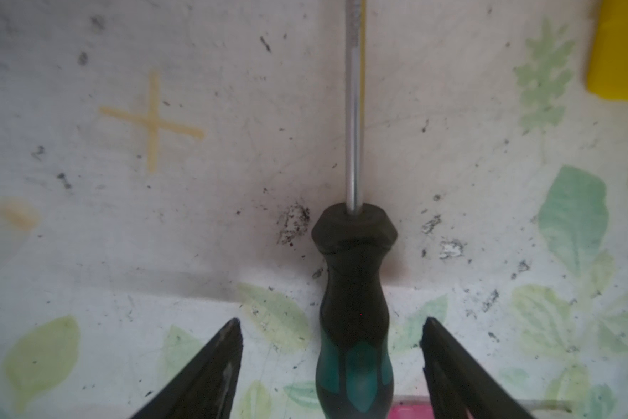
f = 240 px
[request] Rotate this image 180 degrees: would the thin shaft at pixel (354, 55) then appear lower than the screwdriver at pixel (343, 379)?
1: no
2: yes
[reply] 2: yes
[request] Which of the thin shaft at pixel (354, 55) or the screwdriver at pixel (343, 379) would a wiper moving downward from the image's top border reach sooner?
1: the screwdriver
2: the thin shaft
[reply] 2: the thin shaft
